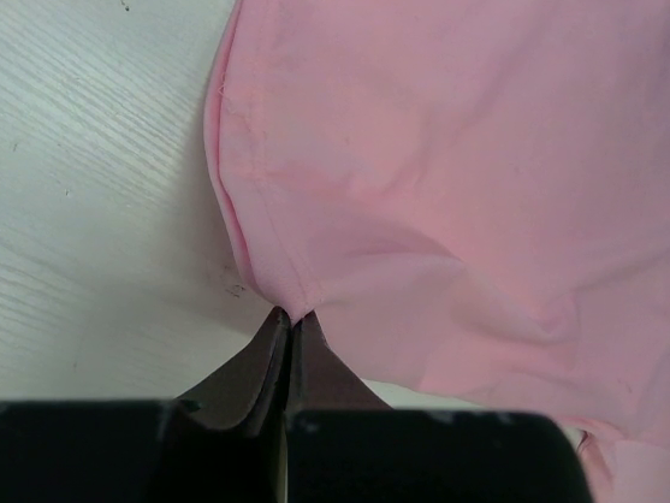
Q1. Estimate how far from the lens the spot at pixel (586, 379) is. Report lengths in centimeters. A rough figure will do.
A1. 34 centimeters.

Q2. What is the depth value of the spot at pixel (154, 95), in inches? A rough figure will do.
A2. 8 inches.

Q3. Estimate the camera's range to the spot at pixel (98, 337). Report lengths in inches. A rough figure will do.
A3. 8 inches.

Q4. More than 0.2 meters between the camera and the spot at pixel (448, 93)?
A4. Yes.

